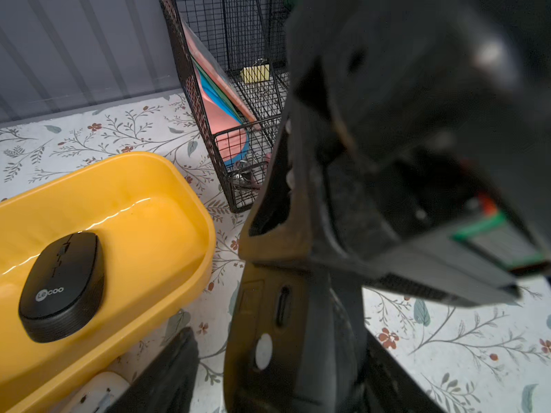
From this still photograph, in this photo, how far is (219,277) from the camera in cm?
24.6

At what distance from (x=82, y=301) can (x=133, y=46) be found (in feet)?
1.23

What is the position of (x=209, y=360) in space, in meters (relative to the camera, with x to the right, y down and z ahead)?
(-0.060, 0.130, 0.207)

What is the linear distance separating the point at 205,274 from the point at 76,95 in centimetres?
41.3

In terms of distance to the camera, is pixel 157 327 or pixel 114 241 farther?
pixel 114 241

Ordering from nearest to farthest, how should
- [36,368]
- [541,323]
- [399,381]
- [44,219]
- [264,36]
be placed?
[399,381] → [36,368] → [44,219] → [541,323] → [264,36]

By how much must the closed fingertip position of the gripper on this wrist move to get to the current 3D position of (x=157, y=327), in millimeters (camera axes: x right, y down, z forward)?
(-109, 57, 120)

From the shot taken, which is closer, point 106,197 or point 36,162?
point 106,197

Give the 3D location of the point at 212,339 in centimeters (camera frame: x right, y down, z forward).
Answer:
(-5.9, 11.7, 21.6)

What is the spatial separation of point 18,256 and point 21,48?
0.952 ft

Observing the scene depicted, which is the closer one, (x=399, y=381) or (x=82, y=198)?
(x=399, y=381)

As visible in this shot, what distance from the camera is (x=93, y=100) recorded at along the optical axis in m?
0.40

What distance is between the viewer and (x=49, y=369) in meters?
0.19

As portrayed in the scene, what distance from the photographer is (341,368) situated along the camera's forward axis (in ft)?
0.21

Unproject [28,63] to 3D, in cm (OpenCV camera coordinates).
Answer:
(-36.6, -19.8, 33.1)

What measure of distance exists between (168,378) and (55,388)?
0.450 ft

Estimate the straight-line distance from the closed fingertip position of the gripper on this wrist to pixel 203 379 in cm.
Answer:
15.1

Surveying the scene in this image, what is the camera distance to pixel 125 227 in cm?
26.2

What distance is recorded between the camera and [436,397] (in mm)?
210

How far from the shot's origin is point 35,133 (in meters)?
0.33

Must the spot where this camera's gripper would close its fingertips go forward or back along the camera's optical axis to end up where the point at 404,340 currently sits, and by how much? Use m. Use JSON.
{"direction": "forward", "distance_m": 0.137}

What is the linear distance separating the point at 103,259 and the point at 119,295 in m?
0.04

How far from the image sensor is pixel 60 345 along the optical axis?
19.9cm

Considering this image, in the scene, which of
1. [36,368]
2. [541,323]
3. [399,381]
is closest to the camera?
[399,381]

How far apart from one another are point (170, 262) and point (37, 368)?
0.13 m

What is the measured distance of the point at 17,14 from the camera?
0.29 metres

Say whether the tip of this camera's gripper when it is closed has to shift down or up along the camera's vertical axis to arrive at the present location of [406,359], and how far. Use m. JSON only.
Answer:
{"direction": "down", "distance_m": 0.086}
